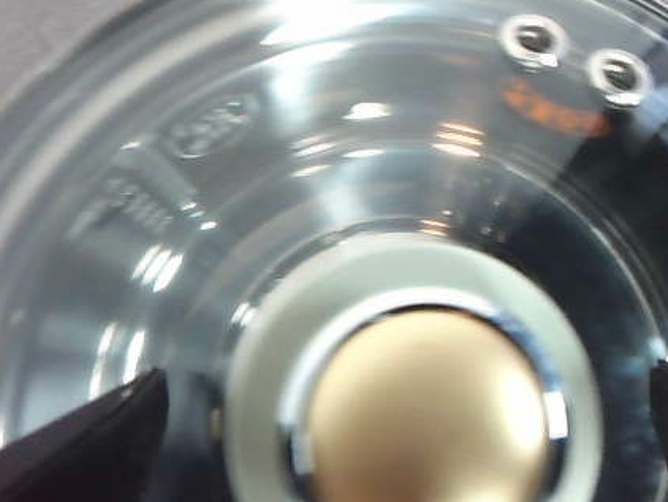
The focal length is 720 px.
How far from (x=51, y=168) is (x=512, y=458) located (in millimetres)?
137

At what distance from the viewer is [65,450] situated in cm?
10.2

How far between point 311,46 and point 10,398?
120 mm

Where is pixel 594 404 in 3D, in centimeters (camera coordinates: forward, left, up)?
(13.4, -5.0, -3.0)

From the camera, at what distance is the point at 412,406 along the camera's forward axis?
0.378 ft

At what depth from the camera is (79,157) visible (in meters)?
0.193

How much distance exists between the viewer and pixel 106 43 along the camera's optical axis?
0.190 metres

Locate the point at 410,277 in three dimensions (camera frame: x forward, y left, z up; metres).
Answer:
(0.127, -0.014, -0.005)

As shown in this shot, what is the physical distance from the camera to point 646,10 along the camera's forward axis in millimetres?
187

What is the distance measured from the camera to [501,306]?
0.409ft

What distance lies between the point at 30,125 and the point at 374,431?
0.409ft

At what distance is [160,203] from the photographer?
0.687ft

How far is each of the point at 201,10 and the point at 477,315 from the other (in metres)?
0.118

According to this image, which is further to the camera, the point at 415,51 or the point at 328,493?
the point at 415,51

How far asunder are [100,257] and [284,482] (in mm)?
106

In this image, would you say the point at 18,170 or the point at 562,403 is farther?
the point at 18,170

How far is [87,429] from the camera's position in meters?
0.109

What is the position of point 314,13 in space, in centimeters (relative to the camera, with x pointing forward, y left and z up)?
(19.6, 0.5, 6.4)

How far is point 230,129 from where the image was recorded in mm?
207

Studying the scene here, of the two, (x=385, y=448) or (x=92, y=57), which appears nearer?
(x=385, y=448)

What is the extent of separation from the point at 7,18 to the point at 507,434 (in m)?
0.325
